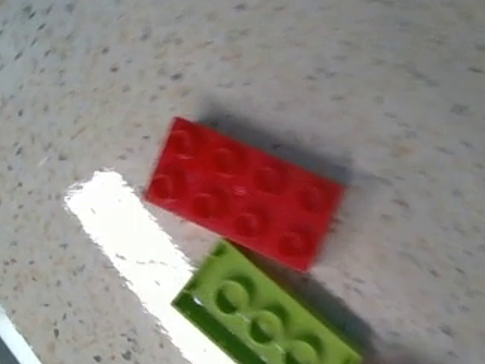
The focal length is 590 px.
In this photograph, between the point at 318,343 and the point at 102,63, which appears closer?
the point at 318,343

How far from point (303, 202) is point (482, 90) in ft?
0.24

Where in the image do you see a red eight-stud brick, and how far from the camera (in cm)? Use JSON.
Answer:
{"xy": [244, 194], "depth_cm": 19.8}

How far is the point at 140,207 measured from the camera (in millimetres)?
229

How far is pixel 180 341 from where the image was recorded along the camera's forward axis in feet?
0.73

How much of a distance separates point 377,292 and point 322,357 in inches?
1.18

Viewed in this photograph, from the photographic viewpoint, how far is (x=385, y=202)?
20.4 cm

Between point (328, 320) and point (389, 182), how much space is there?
0.05 meters

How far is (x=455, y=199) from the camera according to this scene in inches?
7.75

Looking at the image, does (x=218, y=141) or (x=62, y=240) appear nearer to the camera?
(x=218, y=141)

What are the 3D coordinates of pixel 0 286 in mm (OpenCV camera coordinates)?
(-98, 43, 246)

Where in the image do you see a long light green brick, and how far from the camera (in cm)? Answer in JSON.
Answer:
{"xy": [265, 325], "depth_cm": 20.6}

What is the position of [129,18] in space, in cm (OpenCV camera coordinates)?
(-4.2, -6.2, 23.1)

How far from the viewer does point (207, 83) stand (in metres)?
0.22

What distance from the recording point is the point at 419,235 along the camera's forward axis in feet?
0.66

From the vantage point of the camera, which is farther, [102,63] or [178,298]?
[102,63]

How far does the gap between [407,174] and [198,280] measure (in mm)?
84

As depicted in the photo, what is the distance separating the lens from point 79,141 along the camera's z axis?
0.775 feet

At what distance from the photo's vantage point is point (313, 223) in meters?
0.19
